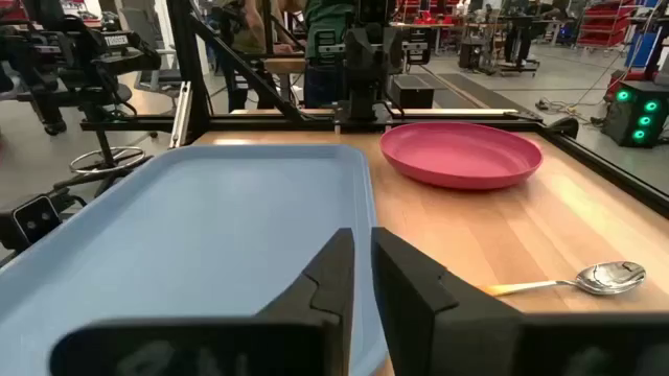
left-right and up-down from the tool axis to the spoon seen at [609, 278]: 25 cm to the right, 14 cm down
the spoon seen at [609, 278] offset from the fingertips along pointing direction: 17 cm
